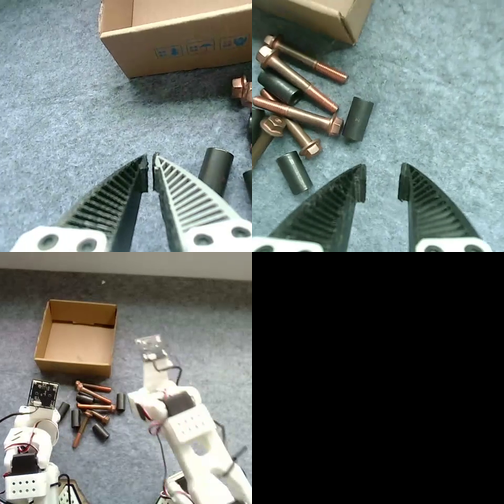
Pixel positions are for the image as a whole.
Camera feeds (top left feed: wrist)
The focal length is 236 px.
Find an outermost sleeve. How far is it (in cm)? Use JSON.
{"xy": [216, 168], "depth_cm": 14.2}
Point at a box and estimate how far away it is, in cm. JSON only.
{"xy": [202, 36], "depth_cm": 15.3}
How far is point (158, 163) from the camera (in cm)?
12.1
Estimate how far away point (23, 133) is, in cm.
21.0
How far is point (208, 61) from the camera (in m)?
0.18
